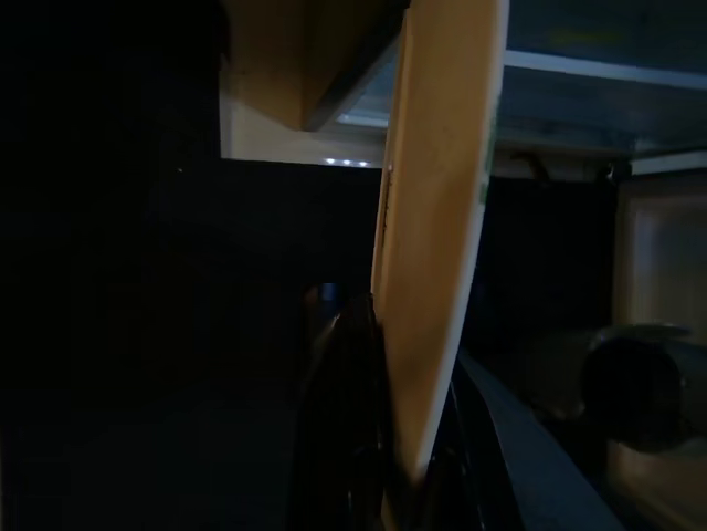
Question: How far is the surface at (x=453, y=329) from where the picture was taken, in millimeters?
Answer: The distance between the lens and the surface at (x=453, y=329) is 62 millimeters.

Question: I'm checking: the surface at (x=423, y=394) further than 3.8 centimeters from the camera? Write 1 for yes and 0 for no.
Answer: 1

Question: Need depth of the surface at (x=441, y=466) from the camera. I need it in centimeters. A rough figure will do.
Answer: The camera sees the surface at (x=441, y=466) at a depth of 7 centimeters.

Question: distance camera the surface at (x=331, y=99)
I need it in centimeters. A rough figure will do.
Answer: The camera is separated from the surface at (x=331, y=99) by 46 centimeters.

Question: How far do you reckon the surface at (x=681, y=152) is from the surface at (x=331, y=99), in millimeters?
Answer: The direct distance between the surface at (x=681, y=152) and the surface at (x=331, y=99) works out to 491 millimeters.

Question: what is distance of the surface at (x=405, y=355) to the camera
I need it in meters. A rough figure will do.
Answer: The camera is separated from the surface at (x=405, y=355) by 0.07 meters.

